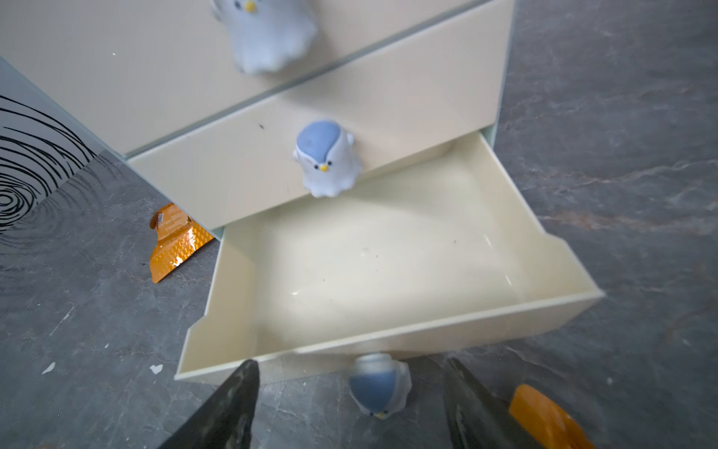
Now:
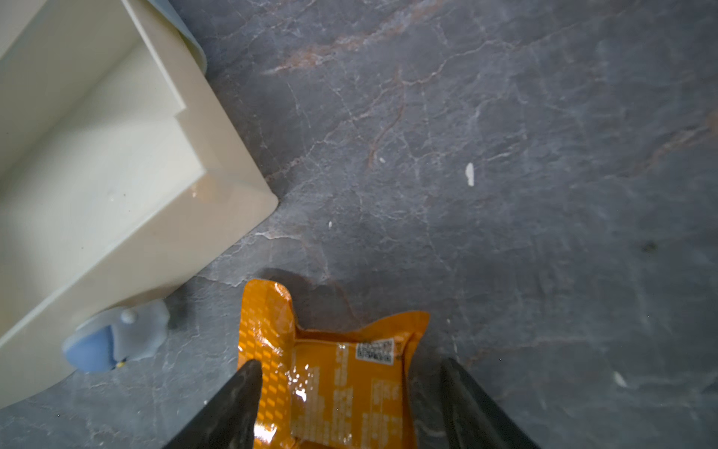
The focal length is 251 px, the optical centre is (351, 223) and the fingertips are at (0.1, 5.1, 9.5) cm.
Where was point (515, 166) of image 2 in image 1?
out of view
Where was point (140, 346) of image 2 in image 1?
[397, 405]
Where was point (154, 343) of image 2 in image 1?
[397, 407]
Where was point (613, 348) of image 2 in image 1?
out of view
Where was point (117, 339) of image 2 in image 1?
[396, 389]
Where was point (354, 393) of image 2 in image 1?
out of view
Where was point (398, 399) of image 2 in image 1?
out of view
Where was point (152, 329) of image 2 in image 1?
[404, 392]
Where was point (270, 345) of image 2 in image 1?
out of view
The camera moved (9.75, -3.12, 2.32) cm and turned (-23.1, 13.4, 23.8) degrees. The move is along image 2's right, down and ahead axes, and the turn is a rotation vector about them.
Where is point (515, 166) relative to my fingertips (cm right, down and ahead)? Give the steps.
In image 1: out of view, so can't triangulate
Depth by eye ≈ 9.9 cm
Right of the camera ≈ 6.5 cm
Down from the camera ≈ -2.1 cm
From the fingertips = (right, down, depth) − fingertips = (6.5, -2.1, 9.9) − (0.1, 5.1, 9.5) = (6.4, -7.2, 0.4) cm
Would closing now pinch that exact spot? no
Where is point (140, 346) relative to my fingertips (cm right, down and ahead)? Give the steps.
In image 1: (397, 405)
Lens distortion: small
Corrected for the turn = (397, 405) rotated by (23.1, -13.4, -23.8) degrees = (374, 263)
Parallax in x = 374 − 140 = 234 px
Pixels from centre = 374 − 351 = 23 px
Depth = (focal length × move right − pixels from centre × move ahead) ÷ parallax = (251 × 9.75 − 23 × 2.32) ÷ 234 = (2447.25 − 53.36) ÷ 234 = 2393.89 ÷ 234 = 10.2 cm
Right of the camera ≈ -8.5 cm
Down from the camera ≈ 4.7 cm
From the fingertips = (right, down, depth) − fingertips = (-8.5, 4.7, 10.2) − (0.1, 5.1, 9.5) = (-8.6, -0.4, 0.7) cm
Would closing now pinch that exact spot? no
